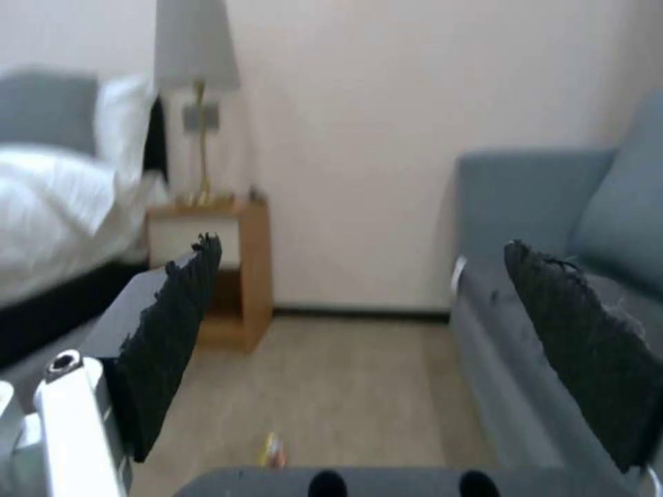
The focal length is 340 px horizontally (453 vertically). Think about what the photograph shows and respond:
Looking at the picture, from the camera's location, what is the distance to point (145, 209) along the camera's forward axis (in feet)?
4.519

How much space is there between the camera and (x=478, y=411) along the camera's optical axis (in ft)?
3.102

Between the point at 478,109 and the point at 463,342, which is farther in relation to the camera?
the point at 478,109

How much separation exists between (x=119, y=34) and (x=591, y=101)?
200.8 centimetres

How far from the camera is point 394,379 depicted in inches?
45.81

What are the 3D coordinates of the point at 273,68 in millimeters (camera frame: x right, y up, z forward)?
(-256, 594, 1461)

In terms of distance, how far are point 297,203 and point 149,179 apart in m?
0.654

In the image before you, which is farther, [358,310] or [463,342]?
[358,310]

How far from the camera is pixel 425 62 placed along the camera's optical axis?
1.365 m

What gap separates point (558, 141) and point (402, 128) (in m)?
0.615

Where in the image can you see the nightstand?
(228, 270)

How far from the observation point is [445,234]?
4.787ft

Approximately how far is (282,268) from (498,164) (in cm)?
97.1

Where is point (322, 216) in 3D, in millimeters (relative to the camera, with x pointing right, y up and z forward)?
(-44, 115, 1528)

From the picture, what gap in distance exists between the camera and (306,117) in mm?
1475

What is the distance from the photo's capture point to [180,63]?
1180 millimetres

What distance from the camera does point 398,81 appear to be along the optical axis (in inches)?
54.81

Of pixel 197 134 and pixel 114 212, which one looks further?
pixel 197 134
